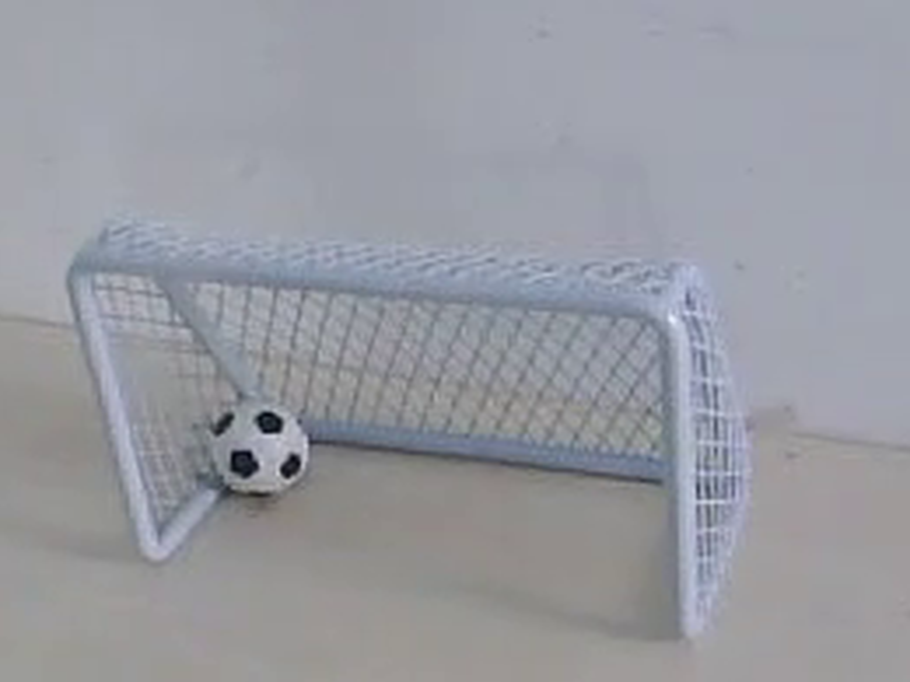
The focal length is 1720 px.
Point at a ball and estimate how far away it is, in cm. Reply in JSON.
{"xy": [260, 449], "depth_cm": 63.0}
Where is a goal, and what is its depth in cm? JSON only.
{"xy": [586, 368], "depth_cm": 61.1}
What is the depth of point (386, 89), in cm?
61.7
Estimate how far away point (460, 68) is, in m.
0.600
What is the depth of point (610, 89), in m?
0.583
